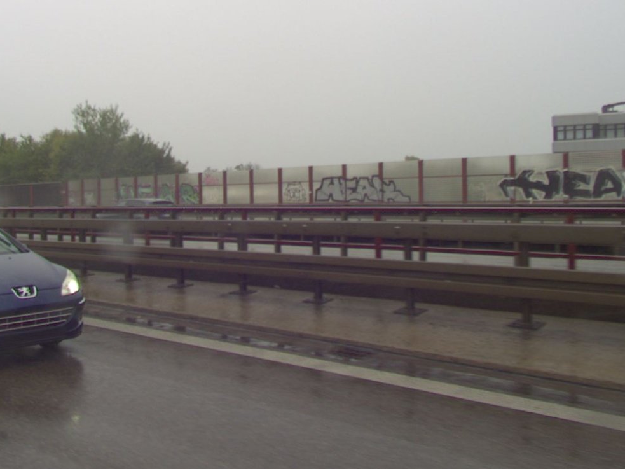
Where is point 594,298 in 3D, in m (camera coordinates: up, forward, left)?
(-0.56, 6.27, -2.58)

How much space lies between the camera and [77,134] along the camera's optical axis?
49.3 m

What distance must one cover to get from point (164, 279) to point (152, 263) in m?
1.21

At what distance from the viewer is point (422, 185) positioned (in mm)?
29073

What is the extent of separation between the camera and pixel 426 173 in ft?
95.0

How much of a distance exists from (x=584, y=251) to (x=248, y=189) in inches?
1132

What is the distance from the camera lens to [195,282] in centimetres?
1042

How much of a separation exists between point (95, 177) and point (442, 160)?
27588 millimetres

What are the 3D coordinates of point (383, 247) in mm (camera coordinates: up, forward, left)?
(-154, 8692, -915)

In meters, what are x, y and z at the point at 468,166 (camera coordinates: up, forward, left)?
(2.85, 27.80, -6.51)

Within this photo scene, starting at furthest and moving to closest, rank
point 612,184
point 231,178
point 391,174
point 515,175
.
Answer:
point 231,178 > point 391,174 > point 515,175 > point 612,184

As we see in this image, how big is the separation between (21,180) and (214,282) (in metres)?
55.2

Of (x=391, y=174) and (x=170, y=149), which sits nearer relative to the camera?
(x=391, y=174)

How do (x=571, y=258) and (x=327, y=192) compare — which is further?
(x=327, y=192)

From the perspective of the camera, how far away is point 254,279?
9.80 meters

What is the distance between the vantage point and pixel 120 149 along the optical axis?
48.6 m

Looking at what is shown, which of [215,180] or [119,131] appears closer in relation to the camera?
[215,180]

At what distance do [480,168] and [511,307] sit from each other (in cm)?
2075

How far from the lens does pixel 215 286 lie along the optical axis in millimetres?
9936

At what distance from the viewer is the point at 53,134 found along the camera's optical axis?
196ft

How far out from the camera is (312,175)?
3236 cm

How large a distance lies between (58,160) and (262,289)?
46.7 metres

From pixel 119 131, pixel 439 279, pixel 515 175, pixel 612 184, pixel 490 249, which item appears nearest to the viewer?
pixel 439 279
